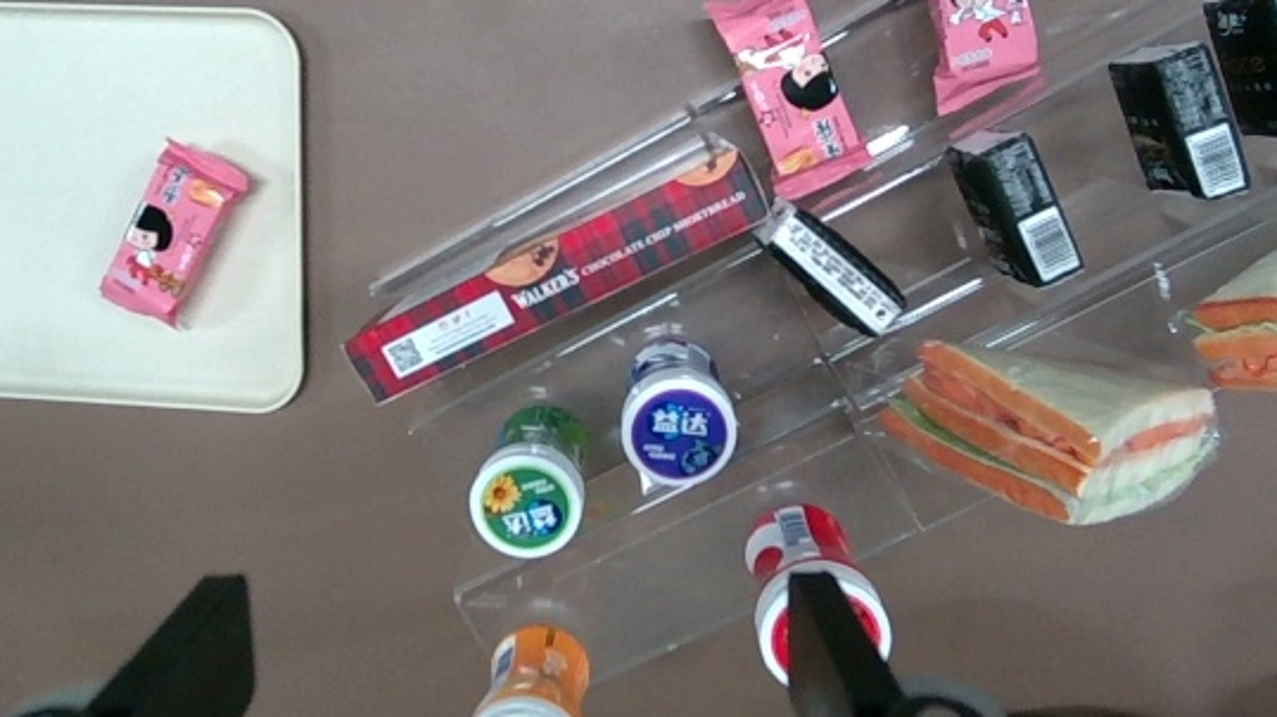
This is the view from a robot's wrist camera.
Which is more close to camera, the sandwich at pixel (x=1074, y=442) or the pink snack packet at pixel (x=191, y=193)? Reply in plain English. I'd say the sandwich.
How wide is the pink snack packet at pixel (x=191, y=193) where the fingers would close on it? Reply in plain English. I'd put it at 53 millimeters.
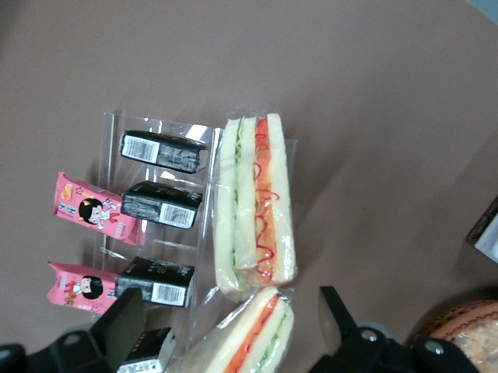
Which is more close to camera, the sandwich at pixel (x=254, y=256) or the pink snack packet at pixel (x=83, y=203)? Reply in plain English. I'd say the sandwich.
